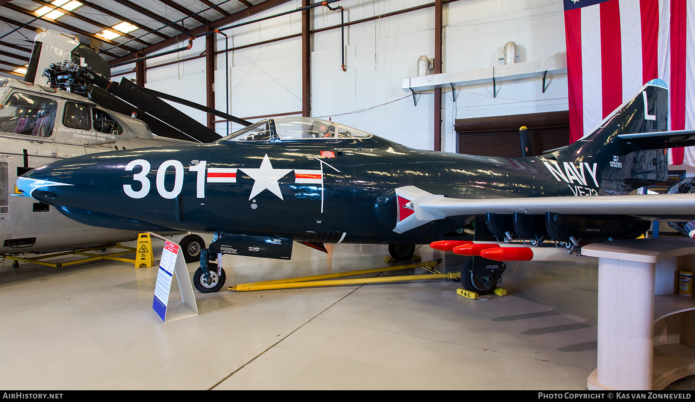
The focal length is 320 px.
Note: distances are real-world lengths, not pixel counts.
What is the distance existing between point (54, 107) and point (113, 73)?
17.6m

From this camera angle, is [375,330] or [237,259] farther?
[237,259]

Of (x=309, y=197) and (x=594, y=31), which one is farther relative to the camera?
(x=594, y=31)

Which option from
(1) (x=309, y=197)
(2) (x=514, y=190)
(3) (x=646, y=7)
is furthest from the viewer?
(3) (x=646, y=7)

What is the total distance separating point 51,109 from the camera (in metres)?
5.49

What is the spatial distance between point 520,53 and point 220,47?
527 inches

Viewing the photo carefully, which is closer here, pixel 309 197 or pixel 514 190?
pixel 309 197

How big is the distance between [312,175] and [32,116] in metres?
5.06

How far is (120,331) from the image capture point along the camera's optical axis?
10.6 ft

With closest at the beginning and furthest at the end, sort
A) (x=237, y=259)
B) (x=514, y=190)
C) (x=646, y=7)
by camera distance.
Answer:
(x=514, y=190)
(x=237, y=259)
(x=646, y=7)

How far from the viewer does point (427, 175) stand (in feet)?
15.0

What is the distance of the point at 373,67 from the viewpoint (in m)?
12.5

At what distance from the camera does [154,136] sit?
7.62 metres

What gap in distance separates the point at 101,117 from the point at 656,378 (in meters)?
8.46

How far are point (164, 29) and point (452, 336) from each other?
754 inches

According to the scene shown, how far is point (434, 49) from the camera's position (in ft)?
38.1

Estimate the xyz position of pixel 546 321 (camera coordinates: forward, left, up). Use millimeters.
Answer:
(3594, -2240, -1361)

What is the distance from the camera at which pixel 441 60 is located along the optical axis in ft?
37.0

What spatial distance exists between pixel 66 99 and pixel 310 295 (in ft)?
18.4

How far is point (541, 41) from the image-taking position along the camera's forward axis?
1027 centimetres

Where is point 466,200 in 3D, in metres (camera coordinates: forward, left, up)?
(3.38, -1.27, 0.00)

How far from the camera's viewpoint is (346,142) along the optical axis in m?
4.62

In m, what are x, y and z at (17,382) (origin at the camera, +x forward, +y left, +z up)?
(2.31, 2.39, -1.31)
